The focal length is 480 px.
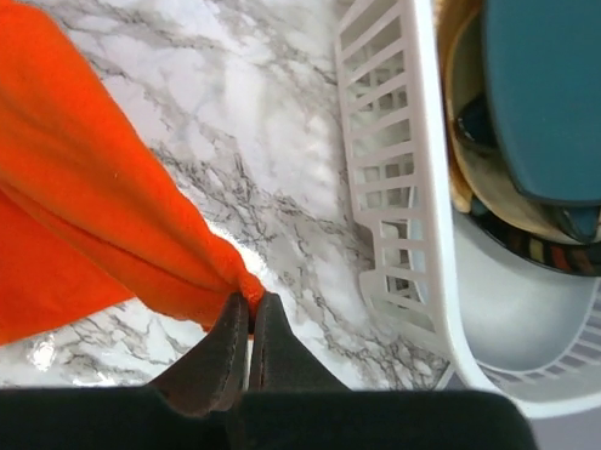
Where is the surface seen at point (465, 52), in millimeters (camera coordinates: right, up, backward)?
(123, 129, -365)

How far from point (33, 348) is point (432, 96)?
328mm

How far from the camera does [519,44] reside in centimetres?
32.8

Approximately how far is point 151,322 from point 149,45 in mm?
220

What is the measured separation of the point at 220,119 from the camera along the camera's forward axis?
1.298ft

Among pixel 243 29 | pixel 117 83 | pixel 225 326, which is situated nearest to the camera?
pixel 225 326

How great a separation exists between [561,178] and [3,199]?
382 mm

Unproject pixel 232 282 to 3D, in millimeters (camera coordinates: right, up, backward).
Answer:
(-21, -18, -145)

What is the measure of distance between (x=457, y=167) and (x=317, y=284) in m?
0.16

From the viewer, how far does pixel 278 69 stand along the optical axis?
415 mm

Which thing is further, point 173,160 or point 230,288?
point 173,160

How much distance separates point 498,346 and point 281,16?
0.33m

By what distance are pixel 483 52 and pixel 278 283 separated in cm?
23.6

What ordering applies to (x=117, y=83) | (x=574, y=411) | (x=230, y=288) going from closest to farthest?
(x=230, y=288) → (x=574, y=411) → (x=117, y=83)

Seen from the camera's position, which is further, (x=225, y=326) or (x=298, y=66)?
(x=298, y=66)

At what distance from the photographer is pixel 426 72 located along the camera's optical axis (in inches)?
10.94

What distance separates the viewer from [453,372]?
49.4 centimetres

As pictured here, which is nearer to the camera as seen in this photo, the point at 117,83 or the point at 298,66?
the point at 117,83

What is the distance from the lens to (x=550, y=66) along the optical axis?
339mm

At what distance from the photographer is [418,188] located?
303 mm

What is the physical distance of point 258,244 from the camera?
409mm

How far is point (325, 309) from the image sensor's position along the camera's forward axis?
43.5 cm

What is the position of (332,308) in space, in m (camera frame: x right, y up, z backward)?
(0.028, -0.077, -0.438)
